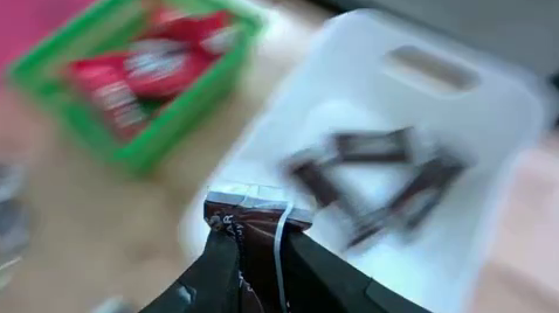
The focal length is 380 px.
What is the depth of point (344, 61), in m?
0.271
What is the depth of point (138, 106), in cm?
26.9
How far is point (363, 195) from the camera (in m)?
0.270
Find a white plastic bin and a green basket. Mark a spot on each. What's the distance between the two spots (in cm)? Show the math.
White plastic bin: at (358, 89), depth ≈ 29.0 cm
Green basket: at (101, 32), depth ≈ 29.1 cm
Gap across the image ≈ 20.2 cm
Depth gap = 29.1 - 29.0 = 0.1 cm
Straight-line distance = sqrt(gap across the image^2 + depth gap^2) = sqrt(20.2^2 + 0.1^2) = 20.2 cm
